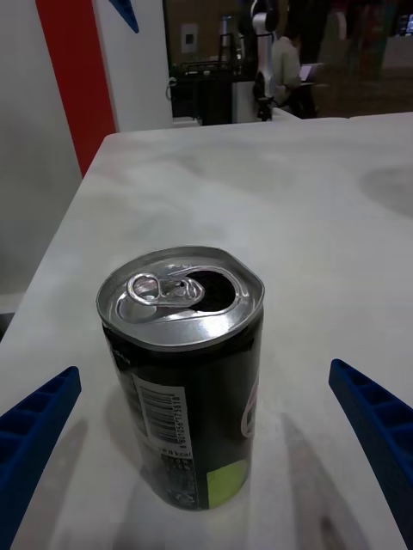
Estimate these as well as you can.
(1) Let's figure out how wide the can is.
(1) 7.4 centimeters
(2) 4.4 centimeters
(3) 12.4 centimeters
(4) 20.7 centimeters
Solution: (2)
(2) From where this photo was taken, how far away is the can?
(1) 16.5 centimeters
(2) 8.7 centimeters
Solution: (2)
